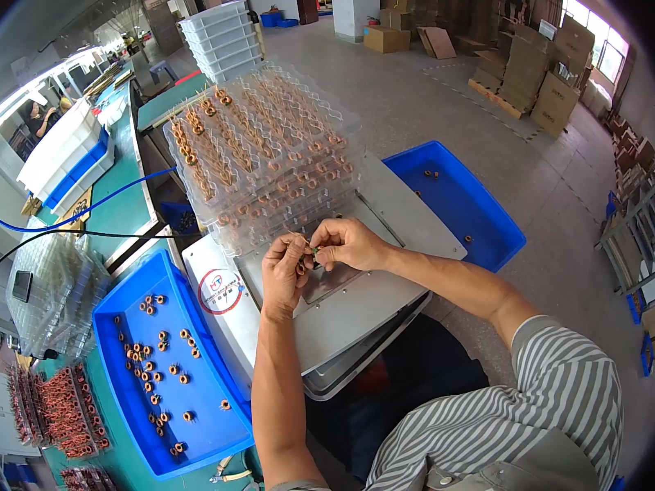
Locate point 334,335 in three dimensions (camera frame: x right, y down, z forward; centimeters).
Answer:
(1.2, 15.1, 40.4)

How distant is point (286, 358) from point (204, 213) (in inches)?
10.26

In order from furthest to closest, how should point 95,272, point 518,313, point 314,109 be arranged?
point 95,272
point 314,109
point 518,313

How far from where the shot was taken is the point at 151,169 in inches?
27.94

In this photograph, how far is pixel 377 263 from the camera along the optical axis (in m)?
0.371

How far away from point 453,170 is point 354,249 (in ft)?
1.749

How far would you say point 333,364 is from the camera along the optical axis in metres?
0.524

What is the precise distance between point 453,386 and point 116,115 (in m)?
2.033

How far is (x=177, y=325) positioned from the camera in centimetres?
44.7

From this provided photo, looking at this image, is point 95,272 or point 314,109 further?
point 95,272

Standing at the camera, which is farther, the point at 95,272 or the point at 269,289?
the point at 95,272

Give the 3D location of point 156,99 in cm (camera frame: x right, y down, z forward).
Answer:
(-99.9, -89.3, 104.8)

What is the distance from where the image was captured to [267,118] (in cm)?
40.0

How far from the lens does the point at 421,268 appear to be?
0.363m

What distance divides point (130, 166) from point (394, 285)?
3.337 feet

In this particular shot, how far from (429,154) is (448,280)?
21.09 inches

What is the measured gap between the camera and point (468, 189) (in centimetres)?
65.0

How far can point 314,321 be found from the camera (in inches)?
16.48

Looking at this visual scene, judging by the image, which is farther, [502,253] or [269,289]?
[502,253]

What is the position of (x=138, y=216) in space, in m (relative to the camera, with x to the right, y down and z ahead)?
(-0.561, -0.095, 0.592)

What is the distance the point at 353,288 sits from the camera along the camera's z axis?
17.35 inches

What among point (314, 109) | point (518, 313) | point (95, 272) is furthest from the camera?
point (95, 272)

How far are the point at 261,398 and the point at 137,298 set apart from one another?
15.80 inches
